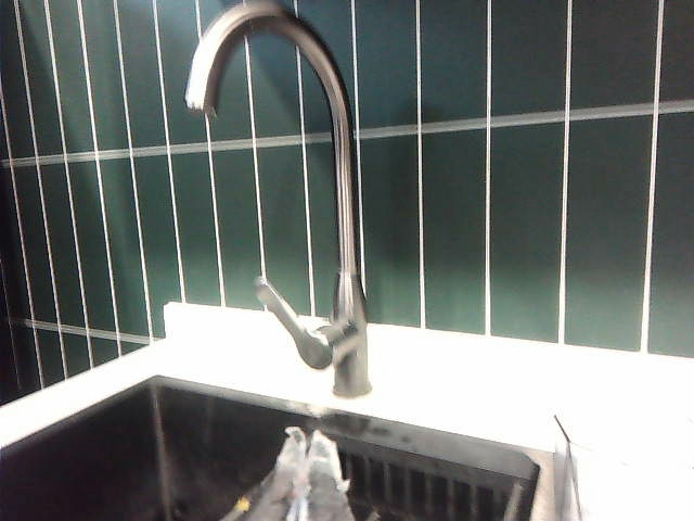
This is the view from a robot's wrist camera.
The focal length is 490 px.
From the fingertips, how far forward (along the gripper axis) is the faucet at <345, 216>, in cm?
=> 40.8 centimeters
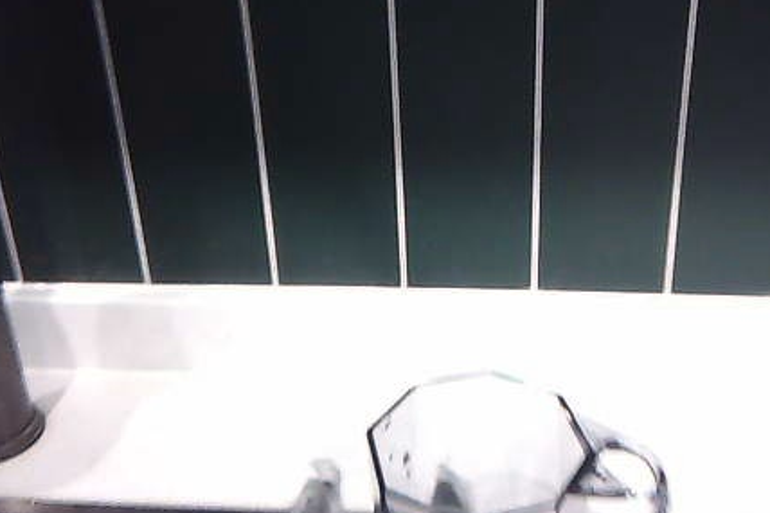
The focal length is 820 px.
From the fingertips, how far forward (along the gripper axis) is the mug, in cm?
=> 13.1 centimeters
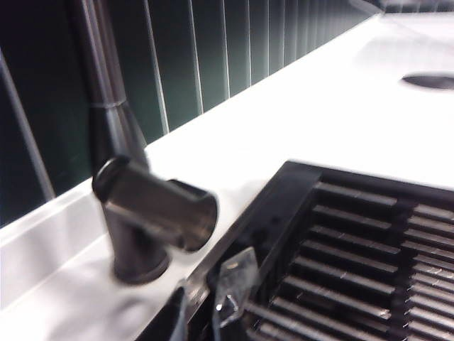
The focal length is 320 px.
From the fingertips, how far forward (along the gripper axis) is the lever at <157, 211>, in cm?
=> 7.0 centimeters
